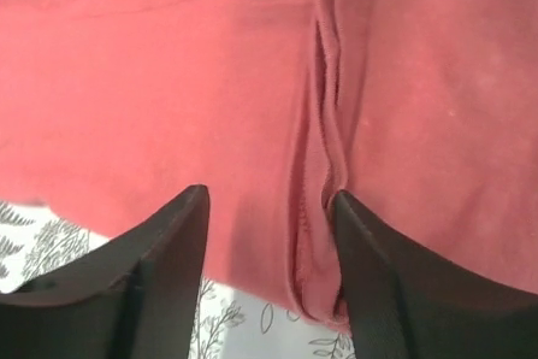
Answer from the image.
In the pointing direction, the distance still to close between the jaws and the fabric located at [128, 30] is 9.3 cm.
The fabric located at [128, 30] lies to the gripper's left.
